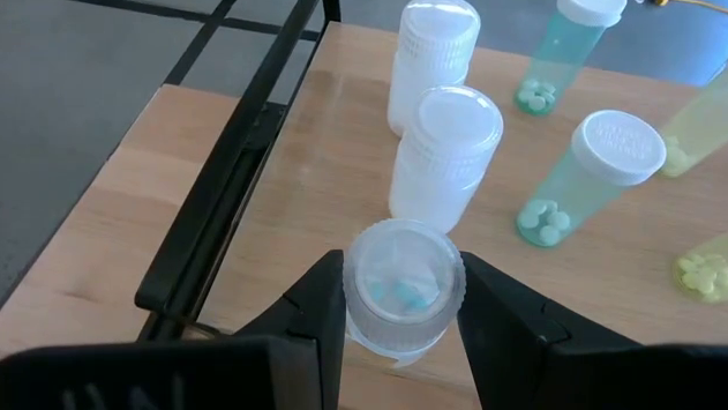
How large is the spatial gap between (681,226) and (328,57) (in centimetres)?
20.3

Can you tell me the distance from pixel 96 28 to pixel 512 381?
2.27m

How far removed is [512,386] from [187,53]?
1.90m

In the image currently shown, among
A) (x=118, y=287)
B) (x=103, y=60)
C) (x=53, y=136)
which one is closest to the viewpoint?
(x=118, y=287)

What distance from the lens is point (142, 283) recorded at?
118 millimetres

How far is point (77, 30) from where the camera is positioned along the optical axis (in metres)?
1.73

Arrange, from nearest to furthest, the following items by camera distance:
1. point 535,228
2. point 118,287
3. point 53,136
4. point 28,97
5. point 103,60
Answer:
point 535,228, point 118,287, point 53,136, point 28,97, point 103,60

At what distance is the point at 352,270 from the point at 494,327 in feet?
0.12

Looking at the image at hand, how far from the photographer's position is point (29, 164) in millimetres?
1353

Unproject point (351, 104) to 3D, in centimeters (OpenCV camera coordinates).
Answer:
(-0.7, -5.5, 20.6)

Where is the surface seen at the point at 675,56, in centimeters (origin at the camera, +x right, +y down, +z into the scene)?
(153.7, -73.4, 182.2)

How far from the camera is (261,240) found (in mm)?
163

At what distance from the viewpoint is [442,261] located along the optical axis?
0.318ft

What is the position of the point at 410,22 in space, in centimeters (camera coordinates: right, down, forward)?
(1.8, -7.1, 14.6)

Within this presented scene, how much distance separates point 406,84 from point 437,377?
12.2cm

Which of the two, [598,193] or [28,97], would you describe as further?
[28,97]

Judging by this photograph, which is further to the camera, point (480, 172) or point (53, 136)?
point (53, 136)

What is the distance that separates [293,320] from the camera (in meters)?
0.07

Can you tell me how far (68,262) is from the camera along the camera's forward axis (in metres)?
0.30

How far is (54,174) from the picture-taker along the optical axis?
1.33 metres

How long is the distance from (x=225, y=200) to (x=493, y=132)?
9.7cm

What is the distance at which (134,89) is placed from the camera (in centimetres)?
155.6

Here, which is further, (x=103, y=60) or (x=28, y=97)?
(x=103, y=60)
